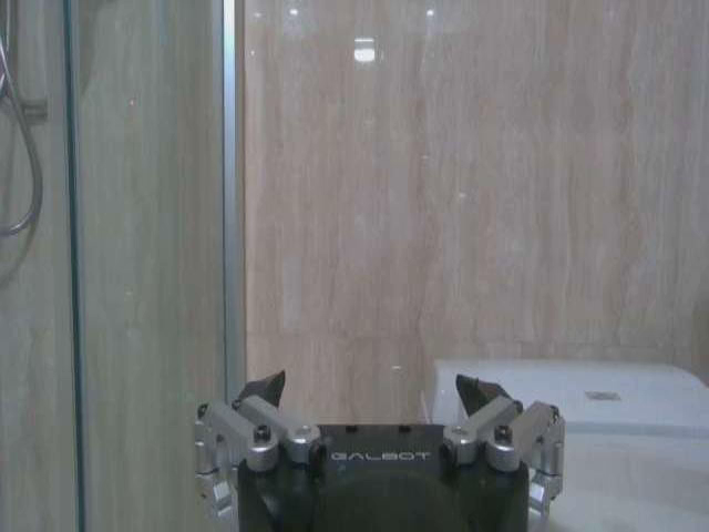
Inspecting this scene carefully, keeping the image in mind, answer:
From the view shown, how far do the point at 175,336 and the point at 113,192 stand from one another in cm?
27.4

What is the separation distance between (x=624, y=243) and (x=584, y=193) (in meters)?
0.108

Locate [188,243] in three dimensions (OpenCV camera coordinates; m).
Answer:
(-0.331, -0.047, 0.705)

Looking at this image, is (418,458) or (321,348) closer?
(418,458)

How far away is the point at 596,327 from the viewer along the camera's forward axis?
0.712m

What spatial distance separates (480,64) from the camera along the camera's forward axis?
0.725 meters

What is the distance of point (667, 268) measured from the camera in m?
0.704

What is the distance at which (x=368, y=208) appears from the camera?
2.430 ft

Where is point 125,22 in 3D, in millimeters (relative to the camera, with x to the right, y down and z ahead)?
(-485, -397, 746)

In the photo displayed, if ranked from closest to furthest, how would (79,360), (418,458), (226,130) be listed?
(418,458), (79,360), (226,130)

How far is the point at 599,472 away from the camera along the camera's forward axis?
0.399 metres

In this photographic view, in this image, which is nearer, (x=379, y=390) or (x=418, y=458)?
(x=418, y=458)

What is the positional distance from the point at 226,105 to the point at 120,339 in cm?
41.7

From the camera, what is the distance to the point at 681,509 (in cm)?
37.1

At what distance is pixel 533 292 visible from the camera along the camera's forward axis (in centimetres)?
71.9

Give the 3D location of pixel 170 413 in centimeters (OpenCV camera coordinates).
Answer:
(-35.4, 19.7, 67.7)

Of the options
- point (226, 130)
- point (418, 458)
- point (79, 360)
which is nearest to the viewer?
point (418, 458)

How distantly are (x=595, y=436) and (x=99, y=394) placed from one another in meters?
0.873

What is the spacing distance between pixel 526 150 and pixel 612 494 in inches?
19.74

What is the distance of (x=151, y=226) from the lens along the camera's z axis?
2.445ft

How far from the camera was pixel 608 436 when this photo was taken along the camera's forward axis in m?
0.439

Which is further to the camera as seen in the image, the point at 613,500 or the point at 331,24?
the point at 331,24

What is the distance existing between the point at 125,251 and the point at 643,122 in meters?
1.074
